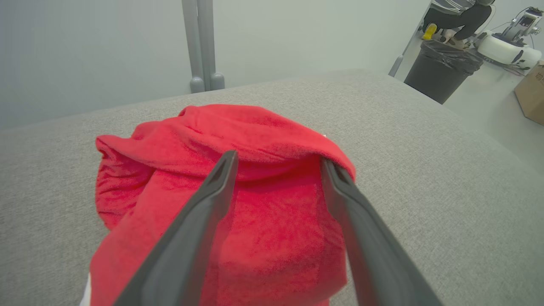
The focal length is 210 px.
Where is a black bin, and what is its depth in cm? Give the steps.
Pixel: (444, 64)
Endpoints: (418, 56), (462, 82)
Span in the image = sqrt((462 - 418)^2 + (82 - 56)^2) = 51 px
Actual span ≈ 23.9 cm
Distance = focal length * actual span / span in the image = 210 * 23.9 / 51 = 98.4 cm
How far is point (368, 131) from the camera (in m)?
0.31
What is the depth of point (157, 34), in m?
0.48
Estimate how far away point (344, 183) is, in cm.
8.2
